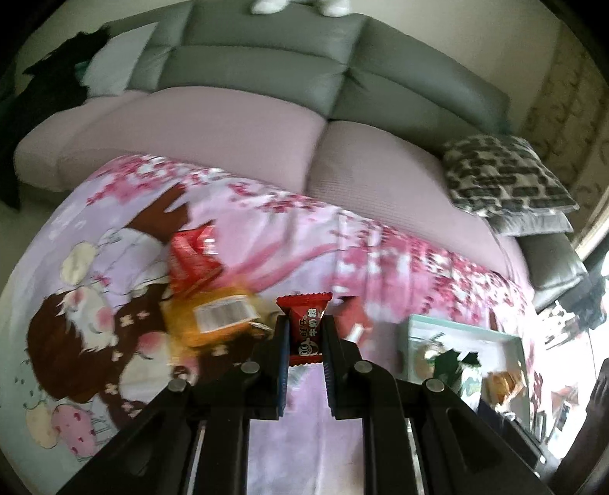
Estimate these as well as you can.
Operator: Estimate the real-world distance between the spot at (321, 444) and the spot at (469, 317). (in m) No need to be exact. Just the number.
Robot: 0.30
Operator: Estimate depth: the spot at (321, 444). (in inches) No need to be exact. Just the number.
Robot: 6
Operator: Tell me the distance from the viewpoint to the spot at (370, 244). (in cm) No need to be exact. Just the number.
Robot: 35
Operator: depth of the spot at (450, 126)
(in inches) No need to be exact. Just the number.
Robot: 28
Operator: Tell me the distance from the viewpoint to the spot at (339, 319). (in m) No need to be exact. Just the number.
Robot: 0.21
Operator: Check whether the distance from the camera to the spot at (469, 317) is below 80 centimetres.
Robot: Yep.
